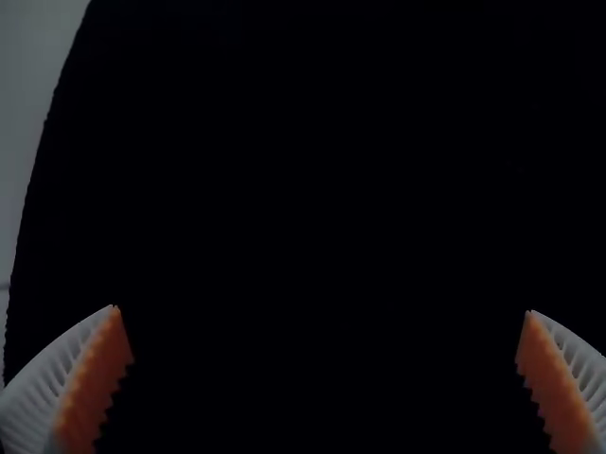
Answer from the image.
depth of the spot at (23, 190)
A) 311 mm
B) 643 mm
A
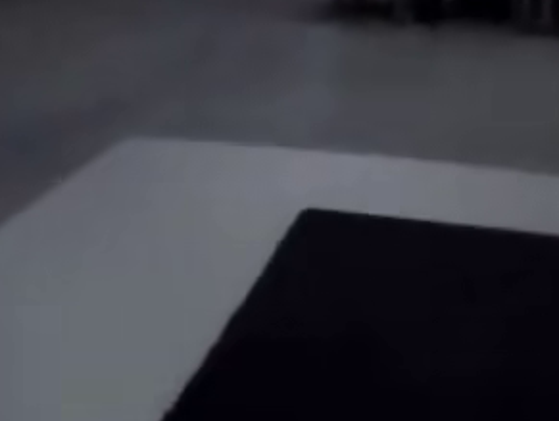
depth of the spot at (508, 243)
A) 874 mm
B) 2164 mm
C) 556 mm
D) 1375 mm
A
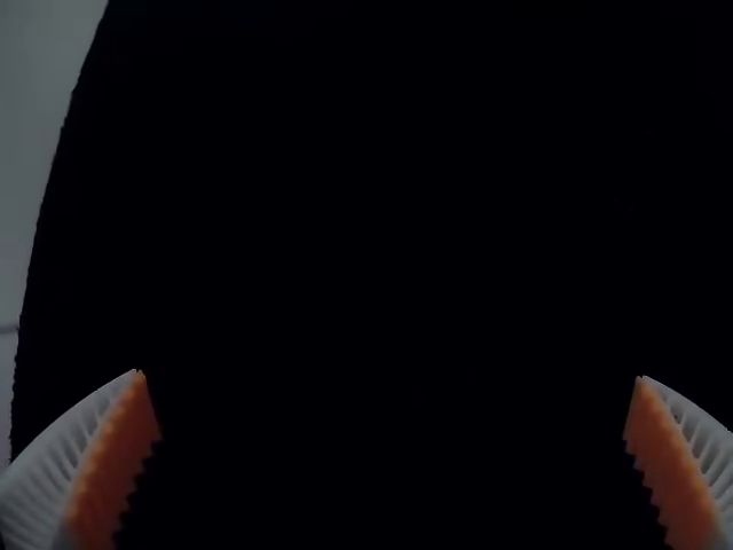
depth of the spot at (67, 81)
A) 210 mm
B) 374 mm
B
